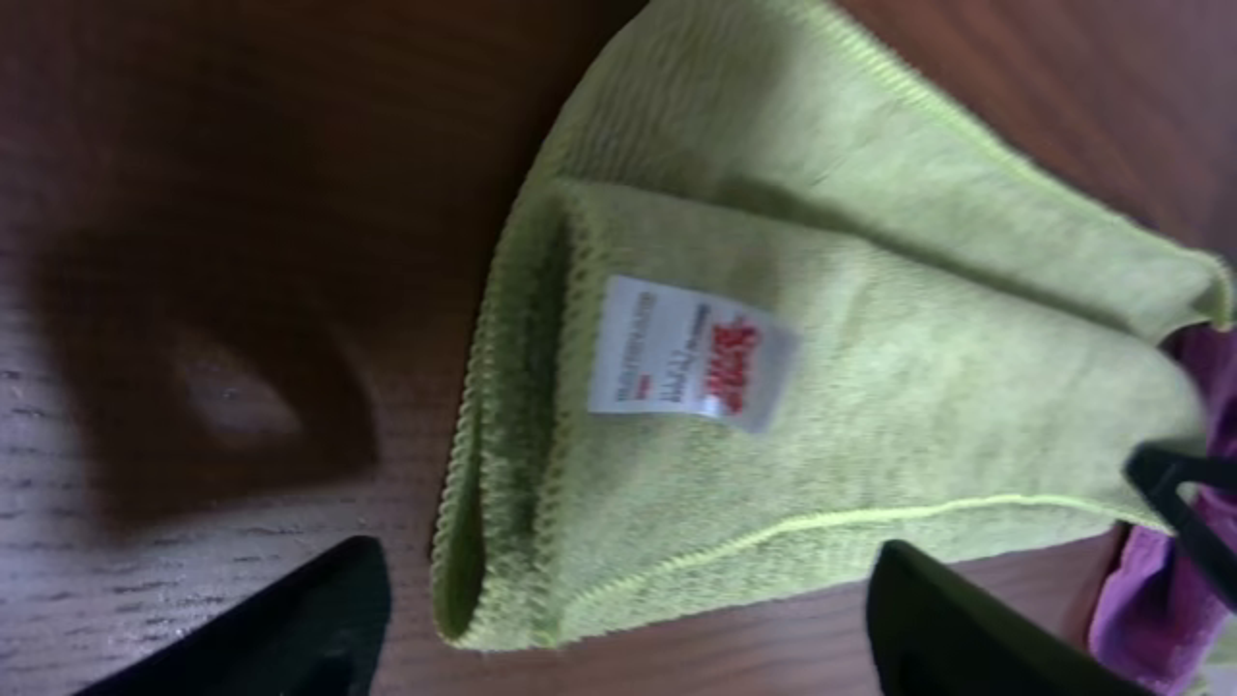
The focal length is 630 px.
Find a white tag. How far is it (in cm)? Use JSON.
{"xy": [692, 350], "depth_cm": 10.9}
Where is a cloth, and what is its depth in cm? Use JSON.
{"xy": [762, 174], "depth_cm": 13.4}
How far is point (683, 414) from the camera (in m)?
0.11
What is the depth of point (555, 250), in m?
0.10
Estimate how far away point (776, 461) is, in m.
0.14
